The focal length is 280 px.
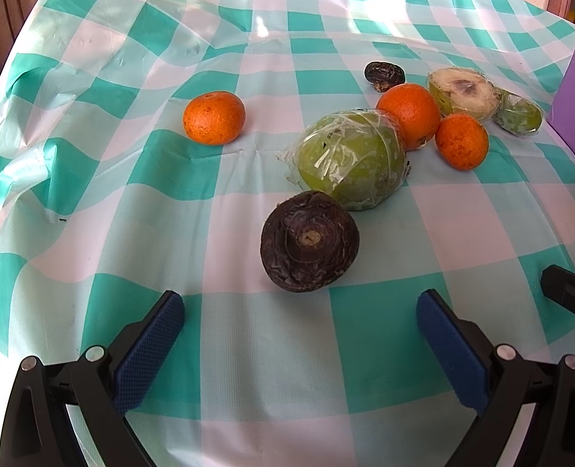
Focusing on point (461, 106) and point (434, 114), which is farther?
point (461, 106)

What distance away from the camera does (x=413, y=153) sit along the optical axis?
0.551 ft

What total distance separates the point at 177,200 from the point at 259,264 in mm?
64

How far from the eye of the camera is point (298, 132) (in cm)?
18.4

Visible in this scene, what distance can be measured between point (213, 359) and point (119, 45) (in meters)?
0.301

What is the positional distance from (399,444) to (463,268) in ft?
0.294

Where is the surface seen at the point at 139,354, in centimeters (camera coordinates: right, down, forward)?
(-4.7, 3.9, 7.4)

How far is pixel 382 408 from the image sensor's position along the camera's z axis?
8.9 cm

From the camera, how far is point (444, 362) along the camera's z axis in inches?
3.15

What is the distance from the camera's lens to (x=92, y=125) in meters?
0.185

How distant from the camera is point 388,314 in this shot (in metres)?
0.112

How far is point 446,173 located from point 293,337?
0.452 ft

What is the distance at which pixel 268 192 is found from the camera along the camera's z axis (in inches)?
6.00

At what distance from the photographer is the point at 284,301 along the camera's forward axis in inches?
4.65

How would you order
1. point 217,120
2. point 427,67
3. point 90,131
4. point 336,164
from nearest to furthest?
point 336,164, point 217,120, point 90,131, point 427,67

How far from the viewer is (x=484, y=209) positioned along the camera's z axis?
14.1 cm

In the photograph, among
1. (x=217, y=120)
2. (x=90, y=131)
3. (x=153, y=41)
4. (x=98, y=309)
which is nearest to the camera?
(x=98, y=309)

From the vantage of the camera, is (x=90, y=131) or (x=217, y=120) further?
(x=90, y=131)

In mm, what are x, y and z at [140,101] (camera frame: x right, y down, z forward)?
(-150, -130, 231)

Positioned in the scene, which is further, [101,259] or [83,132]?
[83,132]

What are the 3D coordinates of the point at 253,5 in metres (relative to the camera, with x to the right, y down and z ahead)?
(-0.061, -0.368, 0.342)

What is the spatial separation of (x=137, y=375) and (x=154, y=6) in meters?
0.357

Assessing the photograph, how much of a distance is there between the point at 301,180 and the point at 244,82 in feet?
0.497
